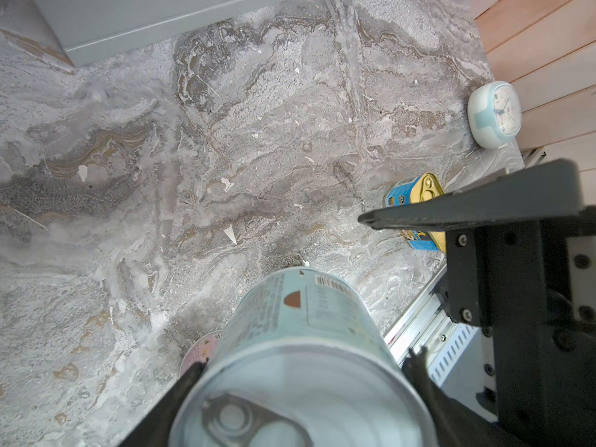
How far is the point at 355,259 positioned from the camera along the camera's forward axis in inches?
12.73

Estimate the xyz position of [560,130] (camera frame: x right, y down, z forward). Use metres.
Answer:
(0.522, -0.172, 0.495)

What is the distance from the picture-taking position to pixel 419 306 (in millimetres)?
365

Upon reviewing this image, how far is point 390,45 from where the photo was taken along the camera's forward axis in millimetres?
363

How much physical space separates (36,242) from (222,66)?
0.221 metres

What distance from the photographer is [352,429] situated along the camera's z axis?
0.215ft

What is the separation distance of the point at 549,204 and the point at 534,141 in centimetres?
62.4

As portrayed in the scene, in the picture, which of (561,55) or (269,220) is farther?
(561,55)

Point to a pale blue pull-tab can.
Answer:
(300,309)

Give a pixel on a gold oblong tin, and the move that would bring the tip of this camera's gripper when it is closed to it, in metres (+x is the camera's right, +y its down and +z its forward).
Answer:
[417,192], offset (0.147, -0.089, 0.216)

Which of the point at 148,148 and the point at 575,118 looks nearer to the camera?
the point at 148,148

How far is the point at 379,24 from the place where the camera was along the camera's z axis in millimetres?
356

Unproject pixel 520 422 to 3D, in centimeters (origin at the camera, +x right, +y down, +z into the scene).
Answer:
(10.4, 8.7, 11.3)

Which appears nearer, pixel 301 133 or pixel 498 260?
pixel 498 260

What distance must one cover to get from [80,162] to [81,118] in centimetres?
3.5

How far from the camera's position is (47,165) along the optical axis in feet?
0.682

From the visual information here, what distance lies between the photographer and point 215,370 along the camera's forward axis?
0.064m

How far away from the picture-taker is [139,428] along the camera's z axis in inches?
2.41

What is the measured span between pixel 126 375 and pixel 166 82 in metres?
0.255
